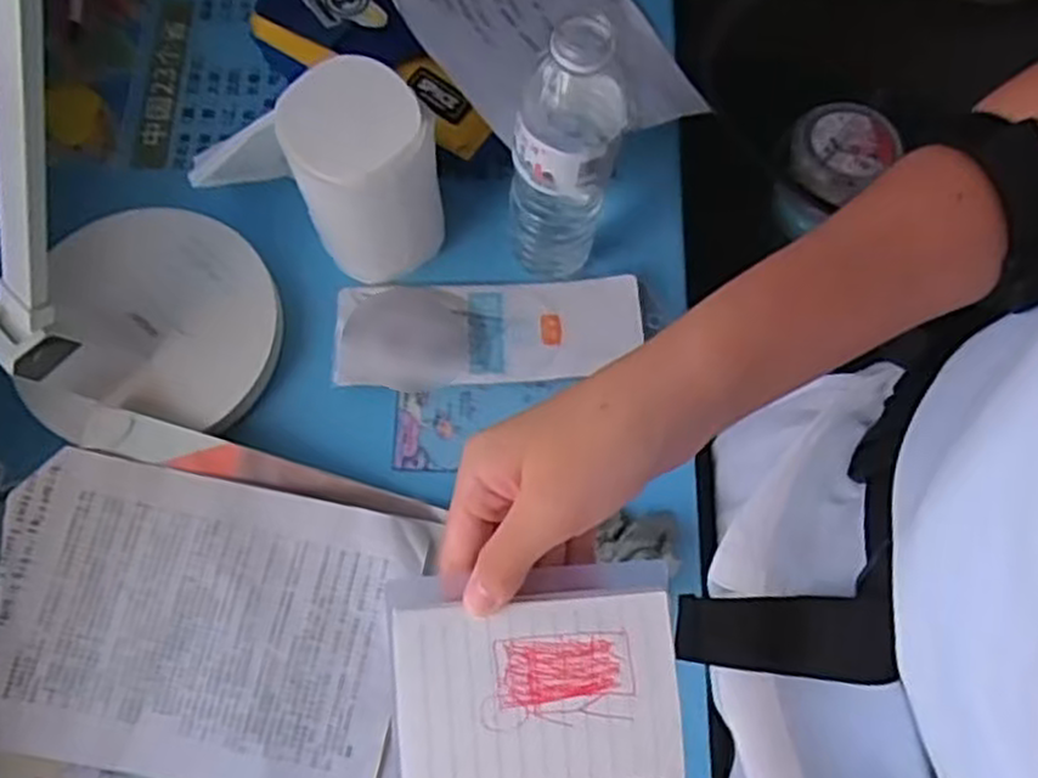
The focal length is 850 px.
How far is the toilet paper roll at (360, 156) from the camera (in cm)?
56.1
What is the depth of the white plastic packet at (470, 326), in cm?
59.9
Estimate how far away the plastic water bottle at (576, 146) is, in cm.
52.4
